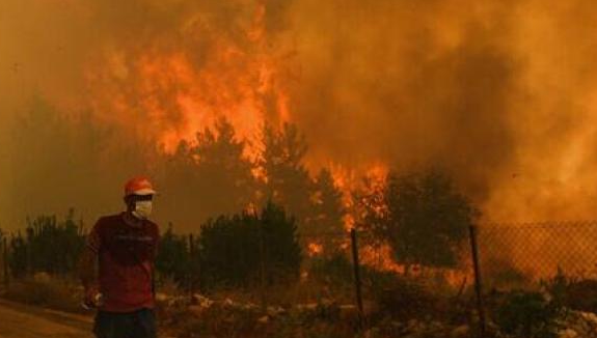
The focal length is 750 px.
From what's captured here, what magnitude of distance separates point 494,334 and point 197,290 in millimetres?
12107

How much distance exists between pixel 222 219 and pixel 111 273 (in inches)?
732

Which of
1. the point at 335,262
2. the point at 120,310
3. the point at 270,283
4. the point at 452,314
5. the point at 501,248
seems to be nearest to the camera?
the point at 120,310

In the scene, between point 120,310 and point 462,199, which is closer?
point 120,310

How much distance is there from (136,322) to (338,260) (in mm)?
19246

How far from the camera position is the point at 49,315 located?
1623 cm

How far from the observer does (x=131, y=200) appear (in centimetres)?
570

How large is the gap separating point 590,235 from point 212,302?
112 feet

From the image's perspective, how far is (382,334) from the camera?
1138 cm

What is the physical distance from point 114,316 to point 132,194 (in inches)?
37.6

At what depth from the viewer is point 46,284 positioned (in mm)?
20723

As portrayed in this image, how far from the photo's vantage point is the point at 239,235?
75.9 feet

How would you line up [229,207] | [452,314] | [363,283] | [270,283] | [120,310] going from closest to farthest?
[120,310] → [452,314] → [363,283] → [270,283] → [229,207]

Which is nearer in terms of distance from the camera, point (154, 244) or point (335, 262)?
point (154, 244)

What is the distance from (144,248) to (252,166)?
208ft

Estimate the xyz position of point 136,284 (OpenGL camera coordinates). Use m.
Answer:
(-1.25, -0.90, -5.68)

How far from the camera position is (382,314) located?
12095 mm

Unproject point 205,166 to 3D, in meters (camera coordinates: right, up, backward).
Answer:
(-9.54, 0.24, -75.78)

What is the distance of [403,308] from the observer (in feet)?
39.3

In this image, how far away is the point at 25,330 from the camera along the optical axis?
13.3 metres

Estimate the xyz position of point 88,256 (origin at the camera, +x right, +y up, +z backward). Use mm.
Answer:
(-1625, -684, -5670)

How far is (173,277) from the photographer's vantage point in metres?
22.6

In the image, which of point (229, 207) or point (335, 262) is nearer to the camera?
point (335, 262)
